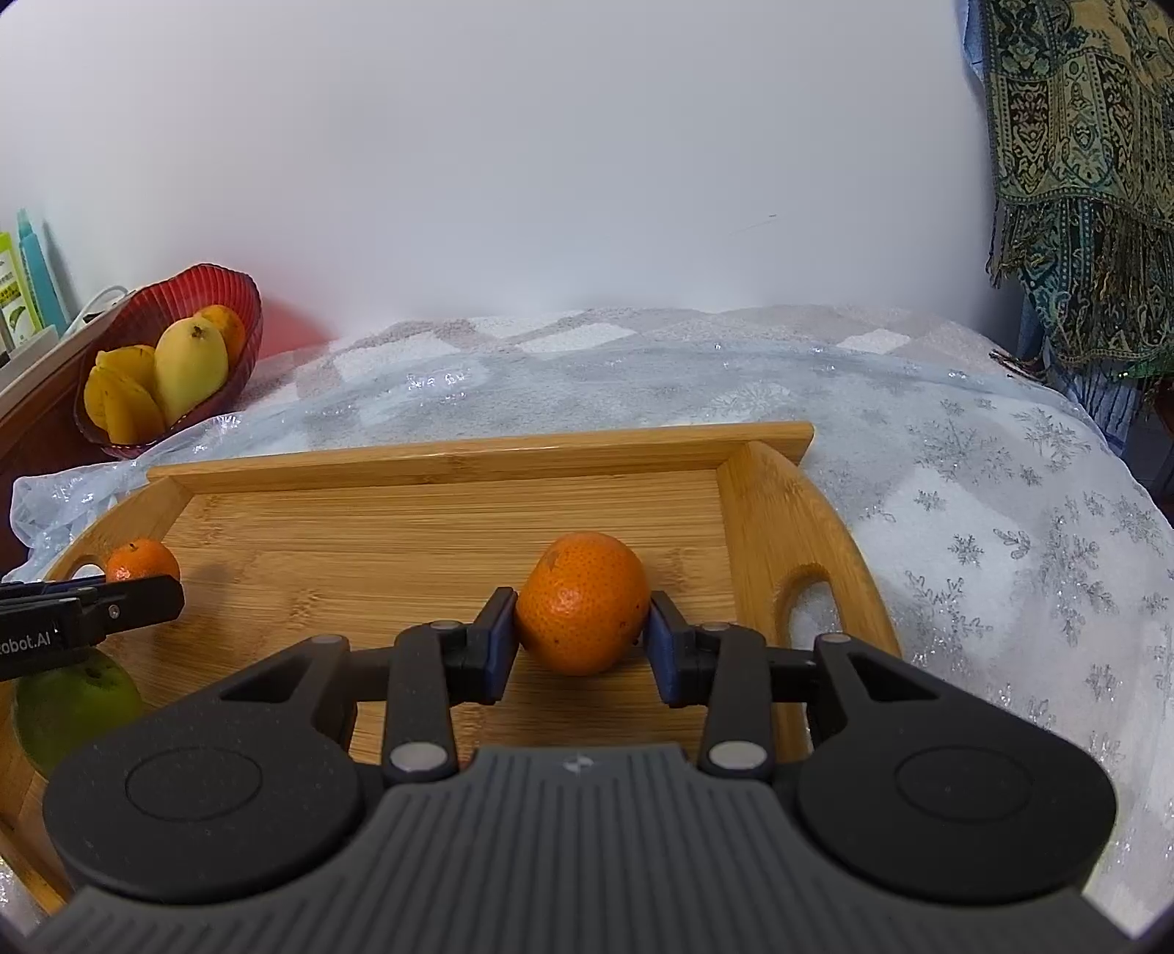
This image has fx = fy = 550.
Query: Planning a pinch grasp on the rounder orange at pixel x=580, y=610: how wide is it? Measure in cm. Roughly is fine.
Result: 3 cm, roughly.
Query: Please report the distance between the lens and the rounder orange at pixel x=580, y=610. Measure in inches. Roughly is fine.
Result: The camera is 5 in from the rounder orange at pixel x=580, y=610.
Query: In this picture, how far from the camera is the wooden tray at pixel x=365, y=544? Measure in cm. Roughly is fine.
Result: It's 22 cm away.
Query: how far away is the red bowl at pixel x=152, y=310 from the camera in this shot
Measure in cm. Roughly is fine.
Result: Roughly 43 cm.
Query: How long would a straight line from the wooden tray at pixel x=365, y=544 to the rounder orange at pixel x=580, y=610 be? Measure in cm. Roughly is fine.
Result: Looks like 14 cm.
